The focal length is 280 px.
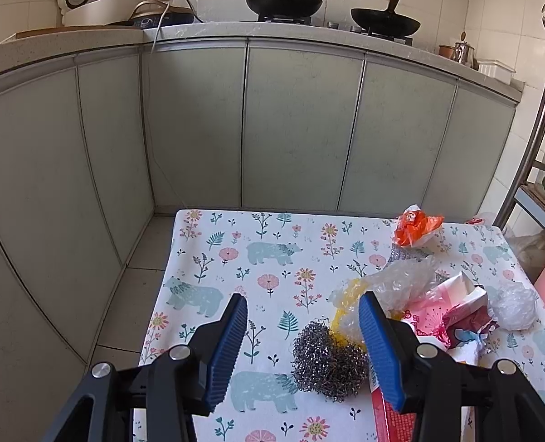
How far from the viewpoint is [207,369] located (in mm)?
73

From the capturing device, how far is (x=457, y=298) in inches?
7.71

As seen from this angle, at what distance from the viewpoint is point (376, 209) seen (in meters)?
1.152

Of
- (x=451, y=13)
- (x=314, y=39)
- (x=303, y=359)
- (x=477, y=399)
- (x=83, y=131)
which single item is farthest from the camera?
(x=451, y=13)

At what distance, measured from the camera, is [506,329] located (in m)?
0.227

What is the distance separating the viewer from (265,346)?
228mm

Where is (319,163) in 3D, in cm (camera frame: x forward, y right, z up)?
(102.4, 17.3, 21.8)

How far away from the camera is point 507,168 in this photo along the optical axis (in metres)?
0.918

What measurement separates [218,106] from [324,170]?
459mm

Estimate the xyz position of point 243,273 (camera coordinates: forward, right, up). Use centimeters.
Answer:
(30.0, -3.2, -5.7)

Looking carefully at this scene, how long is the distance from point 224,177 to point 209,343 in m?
1.009

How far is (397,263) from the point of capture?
8.92 inches

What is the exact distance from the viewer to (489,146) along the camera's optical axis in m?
0.933

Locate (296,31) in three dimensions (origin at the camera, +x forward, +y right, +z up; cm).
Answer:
(73.7, 5.7, 60.4)

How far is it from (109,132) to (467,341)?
90.3 cm

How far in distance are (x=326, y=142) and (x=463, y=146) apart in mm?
606

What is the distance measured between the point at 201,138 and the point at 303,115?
369mm

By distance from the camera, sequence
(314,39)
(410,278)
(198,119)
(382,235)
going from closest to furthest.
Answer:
1. (410,278)
2. (382,235)
3. (314,39)
4. (198,119)

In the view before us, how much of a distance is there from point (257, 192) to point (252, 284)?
2.726ft

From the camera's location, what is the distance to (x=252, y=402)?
18.4cm

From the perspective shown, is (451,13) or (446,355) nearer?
(446,355)

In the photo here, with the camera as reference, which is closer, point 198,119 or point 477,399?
point 477,399
